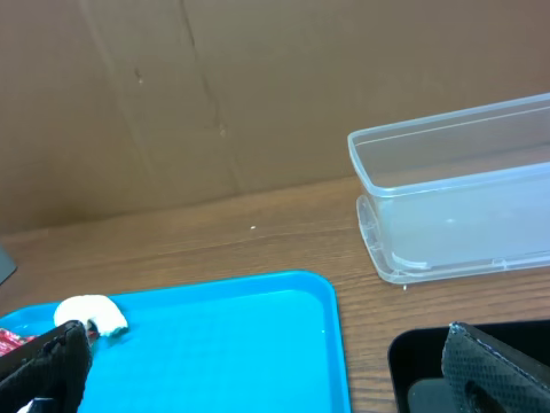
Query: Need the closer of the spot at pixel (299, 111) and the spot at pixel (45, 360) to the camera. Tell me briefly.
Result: Looks like the spot at pixel (45, 360).
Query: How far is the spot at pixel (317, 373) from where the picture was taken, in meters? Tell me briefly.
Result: The camera is 0.297 meters from the spot at pixel (317, 373).
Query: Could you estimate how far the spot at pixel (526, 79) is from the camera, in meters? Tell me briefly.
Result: Roughly 0.534 meters from the viewpoint.
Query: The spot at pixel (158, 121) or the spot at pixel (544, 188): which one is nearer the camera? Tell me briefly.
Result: The spot at pixel (544, 188) is closest.
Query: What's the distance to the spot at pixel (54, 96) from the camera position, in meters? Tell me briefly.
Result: Maybe 0.595 meters.
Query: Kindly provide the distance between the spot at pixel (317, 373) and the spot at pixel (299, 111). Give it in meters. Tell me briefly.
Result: Around 0.397 meters.
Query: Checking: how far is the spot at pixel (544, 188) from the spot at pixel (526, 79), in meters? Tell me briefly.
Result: My estimate is 0.287 meters.
